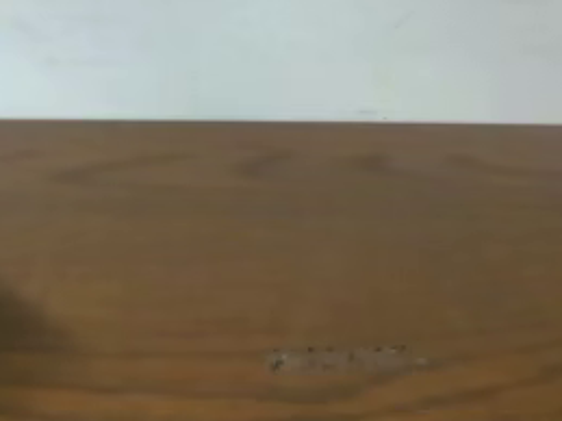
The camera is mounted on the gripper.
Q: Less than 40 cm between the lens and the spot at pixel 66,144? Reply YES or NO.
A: NO
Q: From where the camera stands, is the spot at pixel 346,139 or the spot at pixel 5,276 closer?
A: spot at pixel 5,276
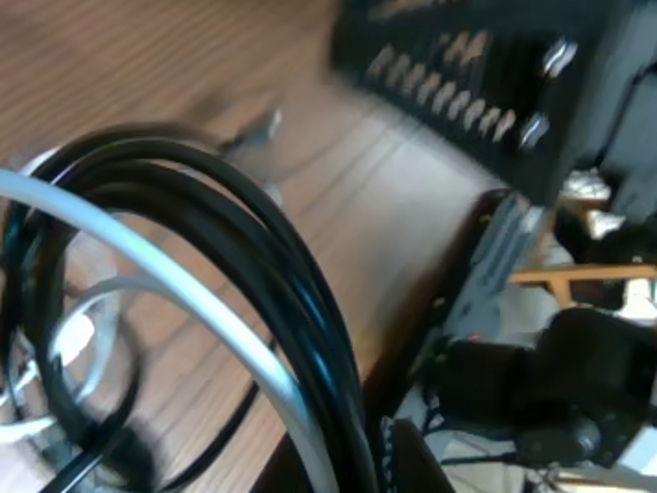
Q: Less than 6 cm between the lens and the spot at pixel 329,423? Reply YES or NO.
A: NO
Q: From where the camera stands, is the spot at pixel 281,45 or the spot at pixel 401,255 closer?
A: spot at pixel 281,45
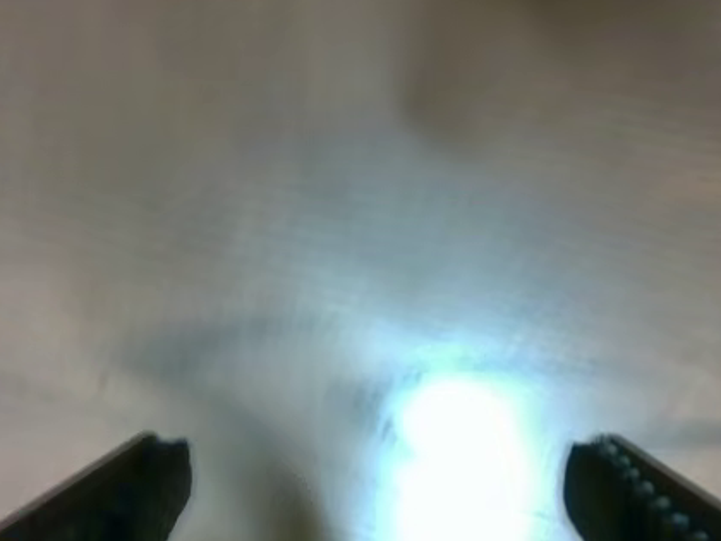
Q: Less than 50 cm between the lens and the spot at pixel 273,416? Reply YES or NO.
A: YES
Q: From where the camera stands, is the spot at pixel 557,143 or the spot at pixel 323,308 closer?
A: spot at pixel 557,143
